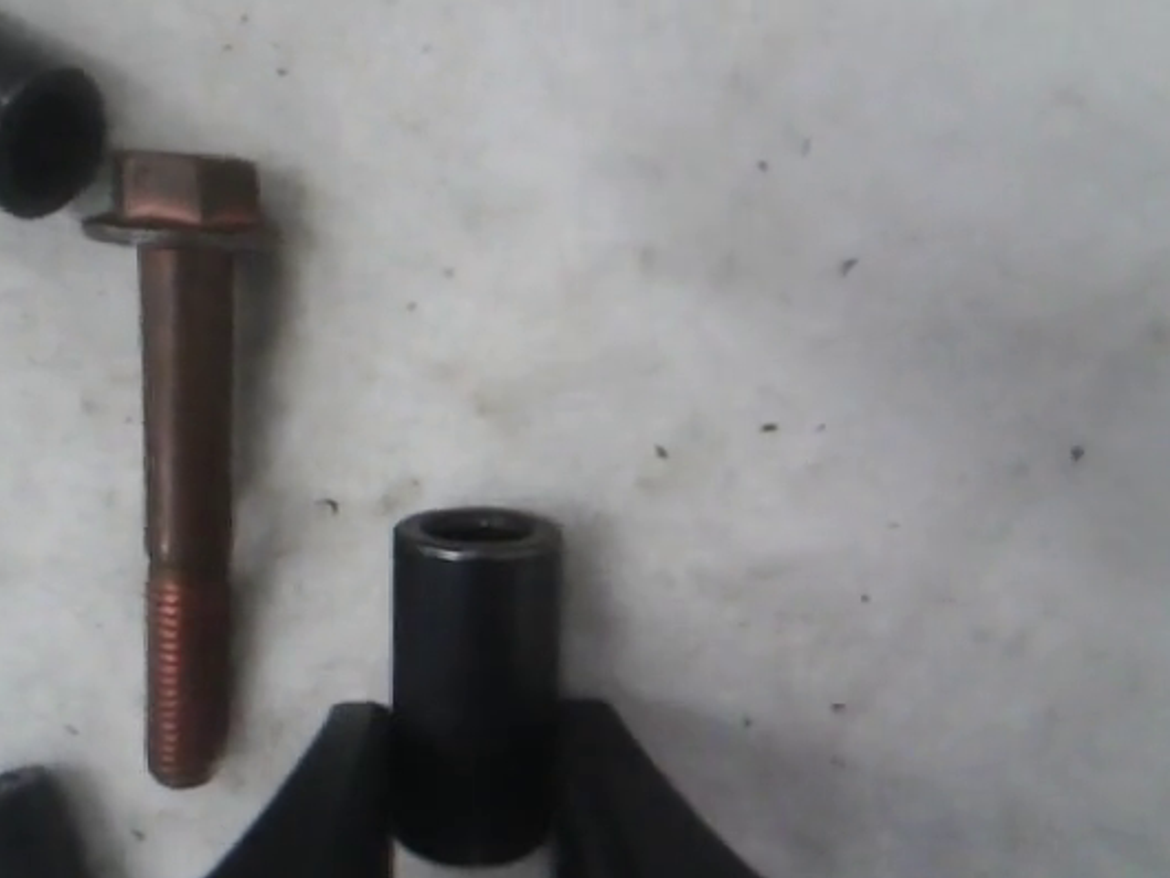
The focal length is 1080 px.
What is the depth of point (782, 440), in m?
0.11
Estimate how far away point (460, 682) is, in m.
0.11
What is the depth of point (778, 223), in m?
0.11
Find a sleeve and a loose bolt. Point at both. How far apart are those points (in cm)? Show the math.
Sleeve: pixel (473, 627), depth ~ 10.4 cm
Loose bolt: pixel (188, 470), depth ~ 11.8 cm
Offset across the image ~ 3.5 cm
Depth offset = 11.8 - 10.4 = 1.4 cm
Distance = sqrt(offset across the image**2 + depth offset**2) = sqrt(3.5**2 + 1.4**2) = 3.8 cm
